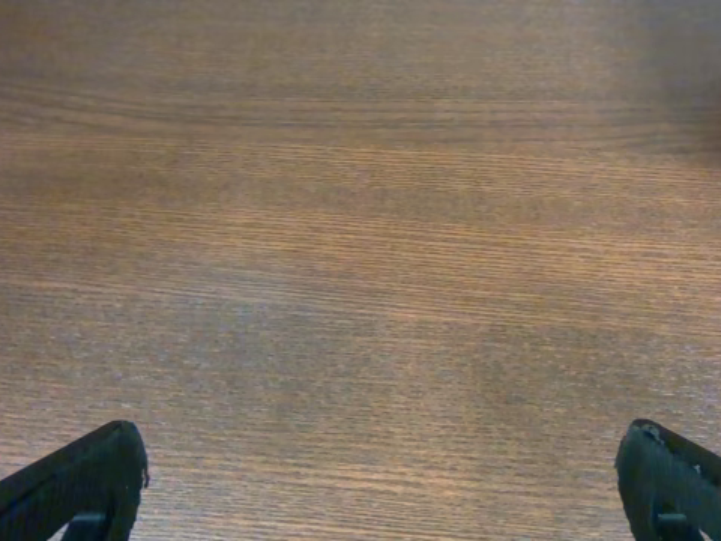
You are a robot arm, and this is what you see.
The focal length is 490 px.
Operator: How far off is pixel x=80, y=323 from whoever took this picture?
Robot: 9.1 inches
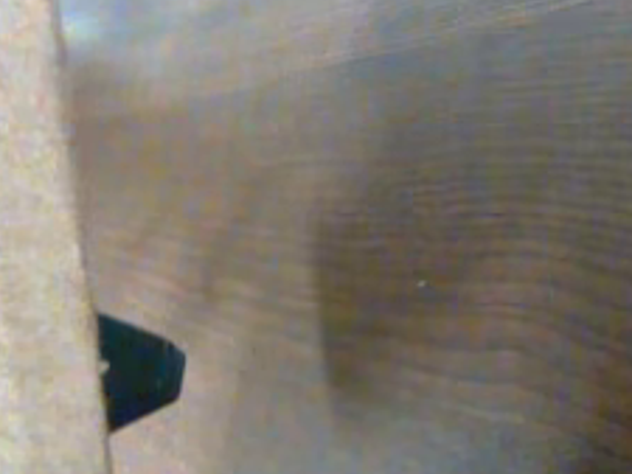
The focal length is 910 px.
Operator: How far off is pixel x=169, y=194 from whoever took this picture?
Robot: 17.1 inches
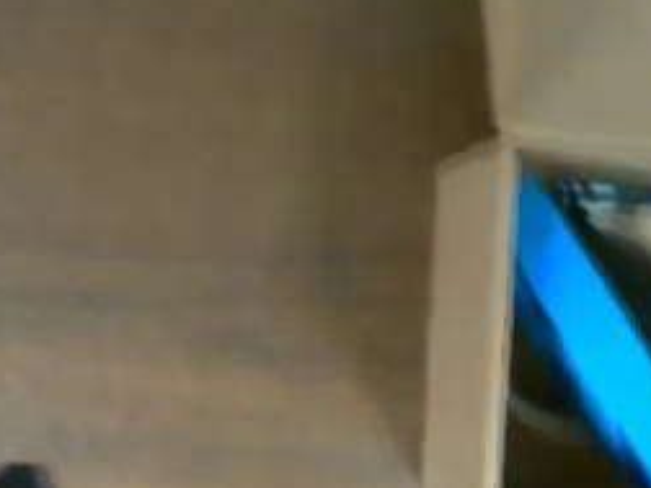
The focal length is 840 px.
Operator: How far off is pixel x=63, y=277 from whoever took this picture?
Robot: 13.6 inches
